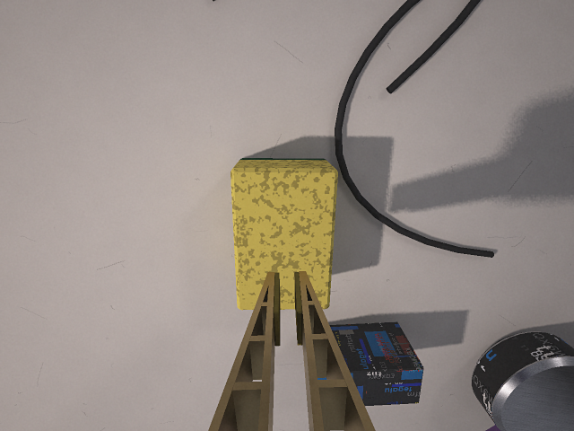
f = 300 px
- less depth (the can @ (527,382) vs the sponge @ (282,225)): The sponge
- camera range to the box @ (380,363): 0.202 m
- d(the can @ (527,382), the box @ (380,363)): 0.116 m
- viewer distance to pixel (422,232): 0.217 m
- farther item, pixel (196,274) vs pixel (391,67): Pixel (196,274)
